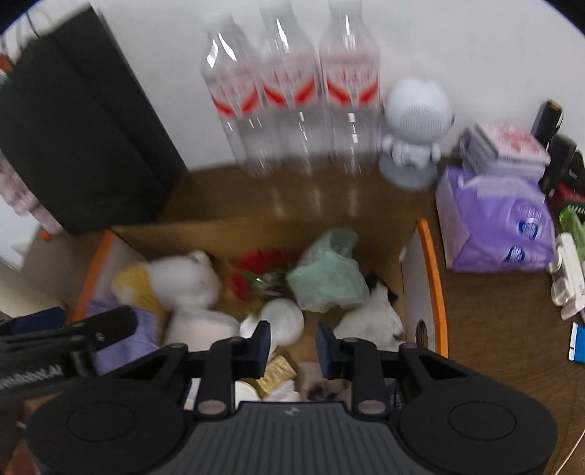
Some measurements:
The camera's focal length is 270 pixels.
- Give a pixel on a purple tissue pack, and its distance along the optical axis in centimeters. If something is missing from the image, reply 'null'.
- (494, 219), 21 cm
- What is the Euclidean distance between the point at (355, 68) and the point at (105, 79)? Roughly is fine. Reply in plain English.
- They're about 28 cm apart.
- How far does the green bag lie from the point of view of this shot? Roughly is fine. Reply in plain English. If something is missing from the image, reply 'null'.
- Close to 21 cm.
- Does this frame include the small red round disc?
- No
- Depth reading at the point at (310, 133)? Roughly is fine. Reply in plain English.
- 30 cm from the camera.
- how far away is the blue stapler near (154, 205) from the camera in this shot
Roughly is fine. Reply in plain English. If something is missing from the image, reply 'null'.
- null
